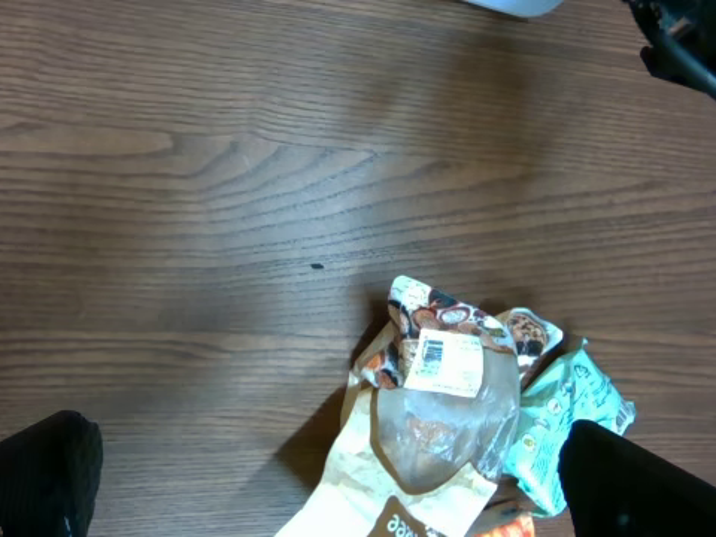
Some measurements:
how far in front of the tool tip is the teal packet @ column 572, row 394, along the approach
Around 20.3 centimeters to go.
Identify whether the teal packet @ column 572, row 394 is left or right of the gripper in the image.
Right for the teal packet @ column 572, row 394.
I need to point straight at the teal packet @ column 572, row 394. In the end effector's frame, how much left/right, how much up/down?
It's 17.7 centimeters to the right and 16.2 centimeters down.
